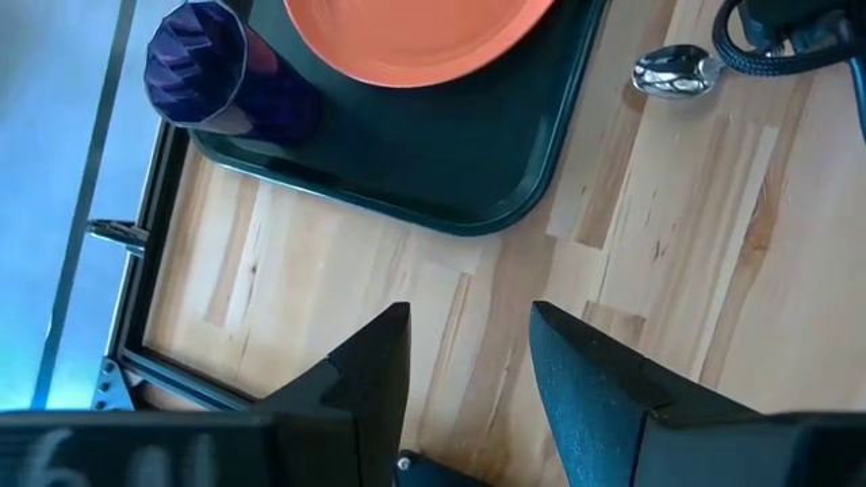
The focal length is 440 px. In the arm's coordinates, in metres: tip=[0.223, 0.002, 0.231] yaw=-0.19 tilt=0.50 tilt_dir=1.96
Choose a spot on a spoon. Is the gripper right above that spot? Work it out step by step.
Spoon: pixel (678, 72)
Spot straight below the gripper: (540, 291)
Gap right in the picture ≈ 0.100 m
Gap up in the picture ≈ 0.154 m
Picture right, in the arm's axes = (cos(yaw), sin(yaw)) = (cos(-0.19), sin(-0.19)) = (0.982, -0.189)
Picture up, in the arm's axes = (-sin(yaw), cos(yaw)) = (0.189, 0.982)
Move = gap right * picture right + gap up * picture up = 0.100 * (0.982, -0.189) + 0.154 * (0.189, 0.982) = (0.127, 0.132) m
Target = tip + move = (0.223, 0.002) + (0.127, 0.132) = (0.350, 0.134) m
Length of the move = sqrt(0.127^2 + 0.132^2) = 0.183 m
Lined up (within 0.02 m)? 0.183 >= 0.02, so no
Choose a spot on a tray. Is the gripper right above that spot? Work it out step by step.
Tray: pixel (437, 154)
Spot straight below the gripper: (540, 291)
Gap right in the picture ≈ -0.081 m
Gap up in the picture ≈ 0.114 m
Picture right, in the arm's axes = (cos(yaw), sin(yaw)) = (cos(-0.19), sin(-0.19)) = (0.982, -0.189)
Picture up, in the arm's axes = (-sin(yaw), cos(yaw)) = (0.189, 0.982)
Move = gap right * picture right + gap up * picture up = -0.081 * (0.982, -0.189) + 0.114 * (0.189, 0.982) = (-0.058, 0.127) m
Target = tip + move = (0.223, 0.002) + (-0.058, 0.127) = (0.165, 0.129) m
Length of the move = sqrt((-0.058)^2 + 0.127^2) = 0.140 m
Lined up (within 0.02 m)? 0.140 >= 0.02, so no
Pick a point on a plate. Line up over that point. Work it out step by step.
Plate: pixel (398, 42)
Spot straight below the gripper: (540, 291)
Gap right in the picture ≈ -0.112 m
Gap up in the picture ≈ 0.211 m
Picture right, in the arm's axes = (cos(yaw), sin(yaw)) = (cos(-0.19), sin(-0.19)) = (0.982, -0.189)
Picture up, in the arm's axes = (-sin(yaw), cos(yaw)) = (0.189, 0.982)
Move = gap right * picture right + gap up * picture up = -0.112 * (0.982, -0.189) + 0.211 * (0.189, 0.982) = (-0.070, 0.228) m
Target = tip + move = (0.223, 0.002) + (-0.070, 0.228) = (0.153, 0.230) m
Length of the move = sqrt((-0.070)^2 + 0.228^2) = 0.239 m
Lined up already (within 0.02 m)? 0.239 >= 0.02, so no
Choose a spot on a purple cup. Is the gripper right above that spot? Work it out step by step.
Purple cup: pixel (223, 87)
Spot straight below the gripper: (540, 291)
Gap right in the picture ≈ -0.203 m
Gap up in the picture ≈ 0.143 m
Picture right, in the arm's axes = (cos(yaw), sin(yaw)) = (cos(-0.19), sin(-0.19)) = (0.982, -0.189)
Picture up, in the arm's axes = (-sin(yaw), cos(yaw)) = (0.189, 0.982)
Move = gap right * picture right + gap up * picture up = -0.203 * (0.982, -0.189) + 0.143 * (0.189, 0.982) = (-0.172, 0.179) m
Target = tip + move = (0.223, 0.002) + (-0.172, 0.179) = (0.051, 0.181) m
Length of the move = sqrt((-0.172)^2 + 0.179^2) = 0.248 m
Lined up (within 0.02 m)? 0.248 >= 0.02, so no
